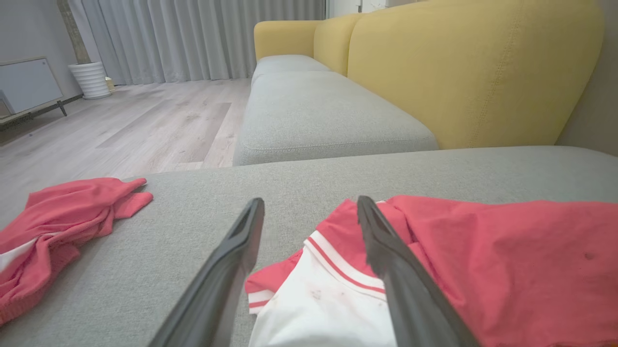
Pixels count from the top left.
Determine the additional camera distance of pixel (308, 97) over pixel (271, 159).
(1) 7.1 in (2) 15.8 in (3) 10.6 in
(3)
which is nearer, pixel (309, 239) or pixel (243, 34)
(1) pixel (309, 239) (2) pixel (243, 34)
(1)
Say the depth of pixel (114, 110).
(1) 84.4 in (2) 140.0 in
(1)
